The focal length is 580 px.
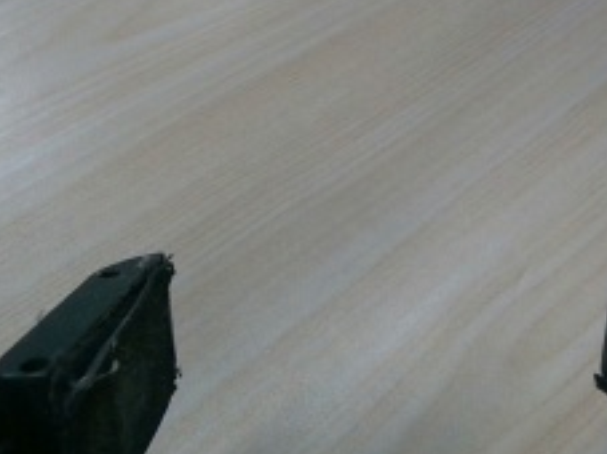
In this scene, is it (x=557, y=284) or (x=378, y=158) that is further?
(x=378, y=158)

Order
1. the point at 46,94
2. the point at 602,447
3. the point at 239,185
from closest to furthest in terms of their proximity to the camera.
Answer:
1. the point at 602,447
2. the point at 239,185
3. the point at 46,94

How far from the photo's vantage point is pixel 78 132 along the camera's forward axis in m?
0.190

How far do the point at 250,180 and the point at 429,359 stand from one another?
0.244 feet

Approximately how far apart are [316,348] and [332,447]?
0.078 ft

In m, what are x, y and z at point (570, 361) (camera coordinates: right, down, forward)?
(0.064, 0.032, 0.133)

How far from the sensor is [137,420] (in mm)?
84

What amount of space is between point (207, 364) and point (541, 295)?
0.085 meters

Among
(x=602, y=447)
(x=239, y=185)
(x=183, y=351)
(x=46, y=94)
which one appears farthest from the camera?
(x=46, y=94)

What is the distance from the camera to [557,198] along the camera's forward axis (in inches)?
6.43

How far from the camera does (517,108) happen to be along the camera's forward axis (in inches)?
7.34

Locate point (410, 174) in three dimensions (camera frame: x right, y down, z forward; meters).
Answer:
(0.032, -0.015, 0.171)

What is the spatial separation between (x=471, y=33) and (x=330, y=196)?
0.093 metres

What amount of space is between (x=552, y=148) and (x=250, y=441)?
0.124 meters

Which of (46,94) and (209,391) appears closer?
(209,391)

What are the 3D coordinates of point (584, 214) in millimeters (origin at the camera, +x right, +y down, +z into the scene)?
(80, -3, 159)

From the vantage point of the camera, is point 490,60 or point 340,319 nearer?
point 340,319

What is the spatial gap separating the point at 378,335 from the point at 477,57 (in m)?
0.115

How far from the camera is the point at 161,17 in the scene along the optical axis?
22.5 centimetres

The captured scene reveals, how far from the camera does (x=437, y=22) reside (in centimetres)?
21.6

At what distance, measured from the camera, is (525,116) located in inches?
7.24

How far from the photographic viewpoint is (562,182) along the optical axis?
0.166m

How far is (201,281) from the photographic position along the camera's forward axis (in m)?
0.153
